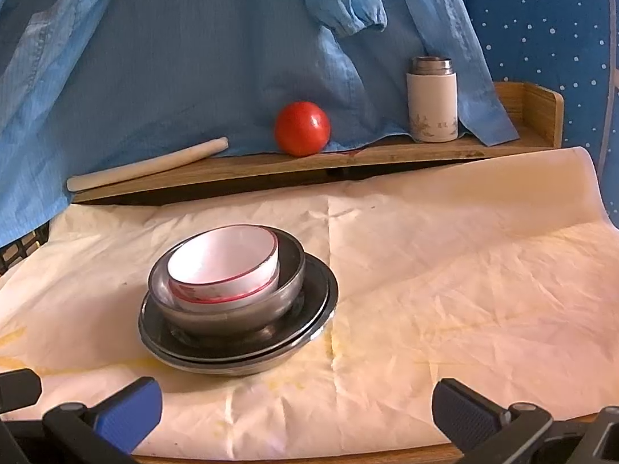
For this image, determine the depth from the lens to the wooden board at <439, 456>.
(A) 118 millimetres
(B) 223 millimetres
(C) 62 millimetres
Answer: B
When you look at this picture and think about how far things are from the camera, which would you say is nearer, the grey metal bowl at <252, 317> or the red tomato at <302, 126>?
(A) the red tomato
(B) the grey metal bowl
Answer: B
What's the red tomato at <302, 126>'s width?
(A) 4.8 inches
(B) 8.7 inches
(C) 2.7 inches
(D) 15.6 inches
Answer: C
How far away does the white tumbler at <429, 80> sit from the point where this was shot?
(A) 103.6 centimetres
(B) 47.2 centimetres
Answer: B
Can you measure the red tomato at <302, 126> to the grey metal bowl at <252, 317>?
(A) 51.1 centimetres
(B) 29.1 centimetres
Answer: B
